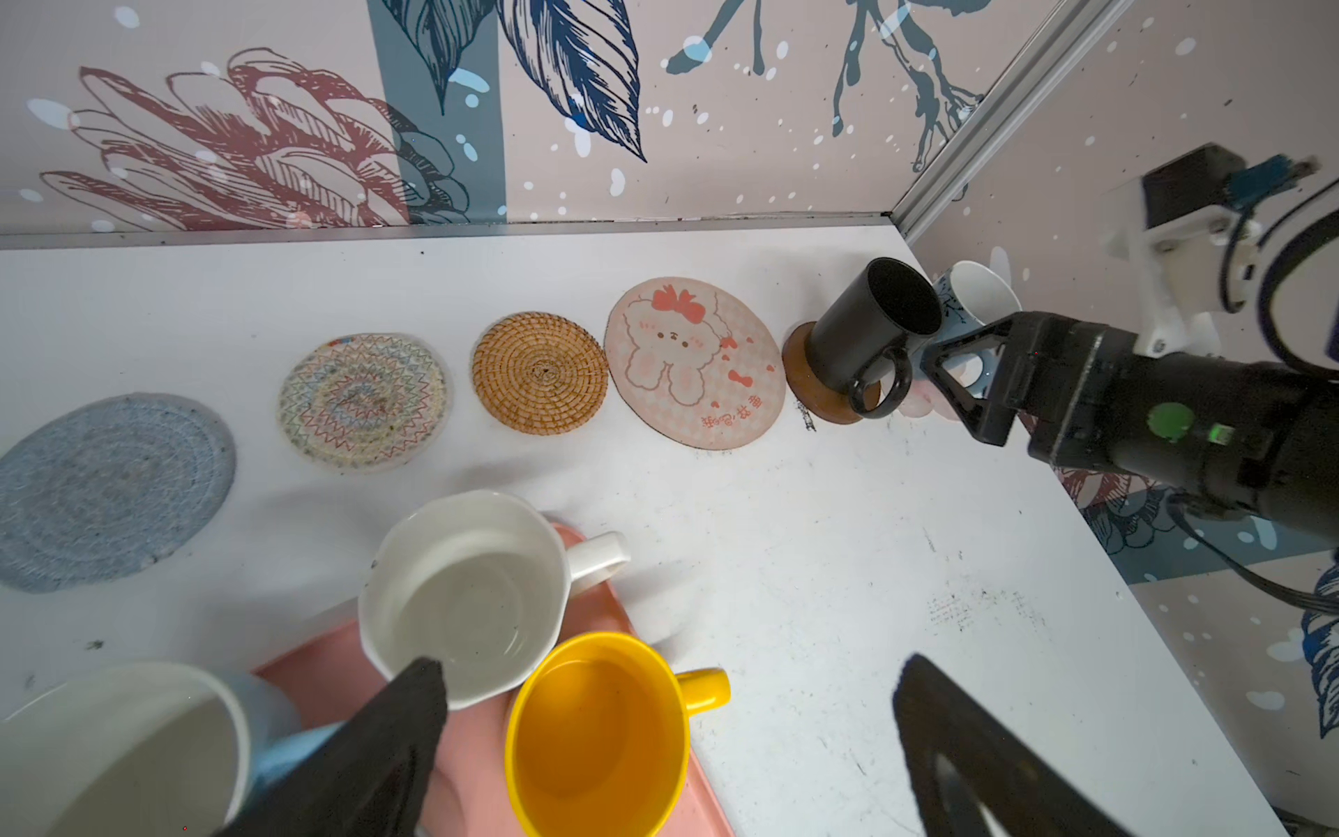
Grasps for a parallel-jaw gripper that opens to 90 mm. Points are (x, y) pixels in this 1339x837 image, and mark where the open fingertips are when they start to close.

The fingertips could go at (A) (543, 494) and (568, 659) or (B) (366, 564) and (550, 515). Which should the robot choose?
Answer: B

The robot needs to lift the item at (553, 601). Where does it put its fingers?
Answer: [[473, 729], [561, 529]]

